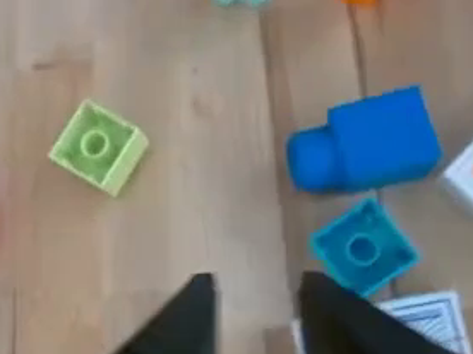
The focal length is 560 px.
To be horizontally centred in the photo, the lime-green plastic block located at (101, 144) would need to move right.
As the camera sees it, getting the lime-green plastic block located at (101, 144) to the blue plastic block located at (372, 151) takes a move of 0.116 m to the right, 0.007 m down and 0.038 m back.
